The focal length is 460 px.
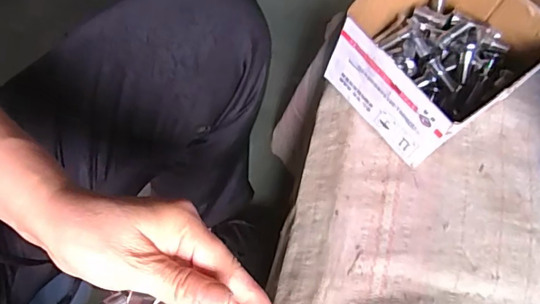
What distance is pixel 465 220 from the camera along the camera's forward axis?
0.431m

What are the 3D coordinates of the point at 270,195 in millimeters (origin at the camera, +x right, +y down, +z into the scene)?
(-1, 76, 798)

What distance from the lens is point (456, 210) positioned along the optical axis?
1.425ft

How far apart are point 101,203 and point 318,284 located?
0.216 m

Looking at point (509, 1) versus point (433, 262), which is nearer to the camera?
point (433, 262)

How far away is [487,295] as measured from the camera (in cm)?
40.8

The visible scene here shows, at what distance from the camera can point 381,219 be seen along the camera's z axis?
1.390 ft

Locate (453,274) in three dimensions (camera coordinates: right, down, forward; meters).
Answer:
(0.156, 0.106, 0.410)

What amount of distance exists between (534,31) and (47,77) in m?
0.431

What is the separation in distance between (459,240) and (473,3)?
0.227 m

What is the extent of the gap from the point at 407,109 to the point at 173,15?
0.207m

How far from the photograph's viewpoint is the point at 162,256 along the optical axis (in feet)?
0.761

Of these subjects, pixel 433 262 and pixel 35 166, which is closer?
pixel 35 166

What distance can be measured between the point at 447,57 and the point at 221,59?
228 millimetres

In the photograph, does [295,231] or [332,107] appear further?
[332,107]

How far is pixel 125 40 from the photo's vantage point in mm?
374

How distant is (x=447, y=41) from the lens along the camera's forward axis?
468 millimetres

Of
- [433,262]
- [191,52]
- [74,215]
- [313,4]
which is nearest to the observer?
[74,215]

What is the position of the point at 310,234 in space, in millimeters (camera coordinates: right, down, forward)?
(35, 75, 417)

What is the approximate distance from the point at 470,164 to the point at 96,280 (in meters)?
0.363

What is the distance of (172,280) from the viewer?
22.7 cm

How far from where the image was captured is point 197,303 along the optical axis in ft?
0.743

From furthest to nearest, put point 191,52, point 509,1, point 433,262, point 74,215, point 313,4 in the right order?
1. point 313,4
2. point 509,1
3. point 433,262
4. point 191,52
5. point 74,215
